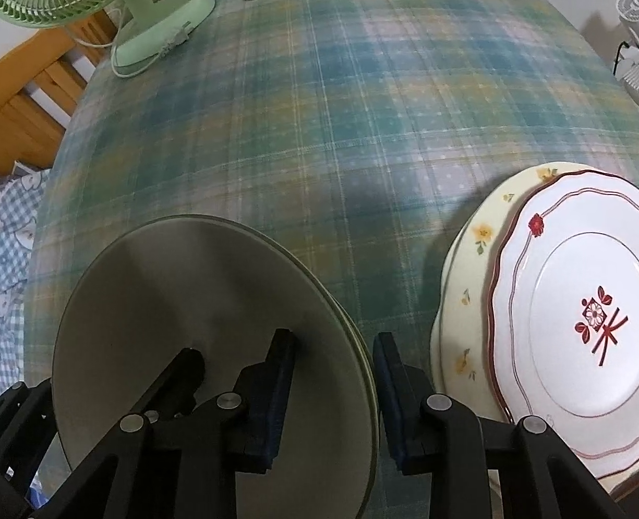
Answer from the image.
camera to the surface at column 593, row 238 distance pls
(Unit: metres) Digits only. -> 0.144
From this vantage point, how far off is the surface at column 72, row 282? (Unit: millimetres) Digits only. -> 228
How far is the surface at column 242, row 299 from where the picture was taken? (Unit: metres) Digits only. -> 0.123
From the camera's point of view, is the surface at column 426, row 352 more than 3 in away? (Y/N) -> Y.
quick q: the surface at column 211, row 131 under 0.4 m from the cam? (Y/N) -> Y.
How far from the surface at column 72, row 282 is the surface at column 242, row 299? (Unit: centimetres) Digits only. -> 22.1
